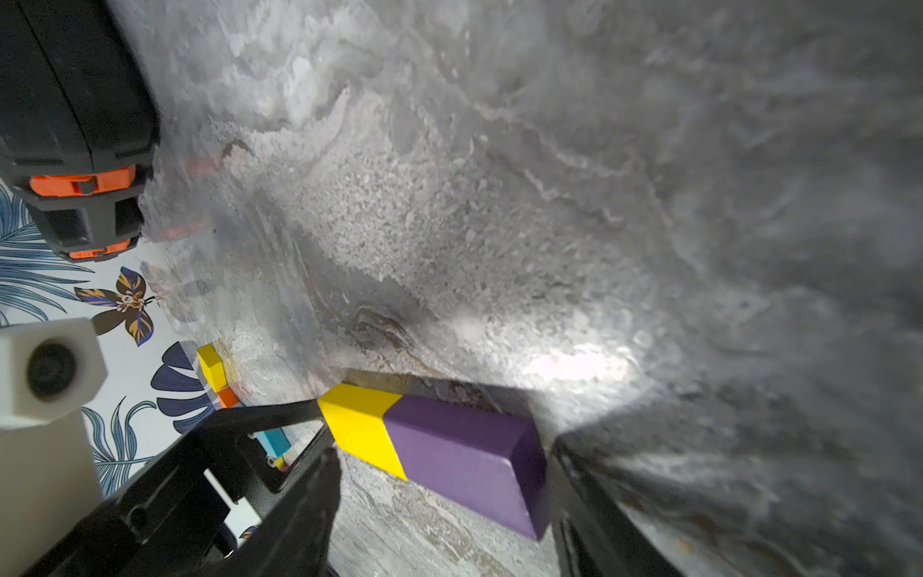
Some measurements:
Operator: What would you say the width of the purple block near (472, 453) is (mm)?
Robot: About 33 mm.
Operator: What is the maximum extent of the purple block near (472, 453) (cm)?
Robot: About 6.1 cm.
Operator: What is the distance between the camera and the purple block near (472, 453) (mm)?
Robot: About 97 mm.
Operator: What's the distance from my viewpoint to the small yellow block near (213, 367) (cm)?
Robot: About 36.1 cm.
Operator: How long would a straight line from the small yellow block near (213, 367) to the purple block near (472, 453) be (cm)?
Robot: About 37.9 cm.
